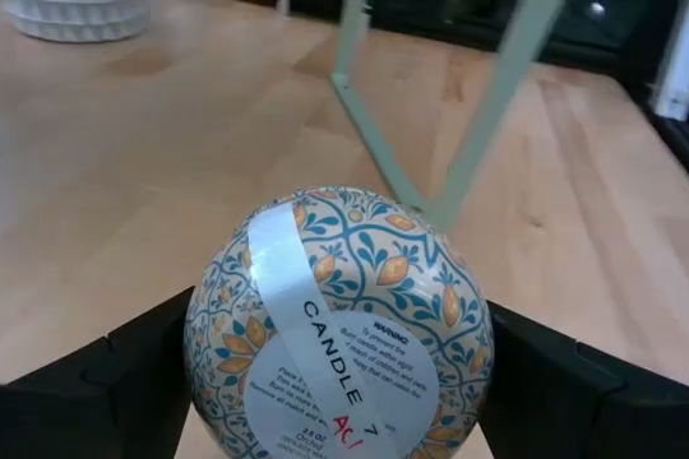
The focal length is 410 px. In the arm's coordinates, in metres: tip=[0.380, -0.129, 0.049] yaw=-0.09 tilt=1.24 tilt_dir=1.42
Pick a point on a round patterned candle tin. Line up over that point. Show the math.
Round patterned candle tin: pixel (340, 318)
Spot straight below the gripper: (325, 305)
Error right in the image ≈ -0.006 m (measured in the arm's xy plane; from this camera angle, the point appears right of the landing spot)
Error up in the image ≈ -0.027 m
Image right, in the arm's axes = (cos(yaw), sin(yaw)) = (cos(-0.09), sin(-0.09)) = (0.996, -0.090)
Image up, in the arm's axes = (-sin(yaw), cos(yaw)) = (0.090, 0.996)
Move = error right × image right + error up × image up = -0.006 × (0.996, -0.090) + (-0.027) × (0.090, 0.996) = (-0.008, -0.026) m
Goal = tip + move = (0.380, -0.129) + (-0.008, -0.026) = (0.372, -0.155) m
Length of the move = √((-0.008)² + (-0.026)²) = 0.027 m
Lined up already (within 0.02 m)? 0.027 ≥ 0.02, so no
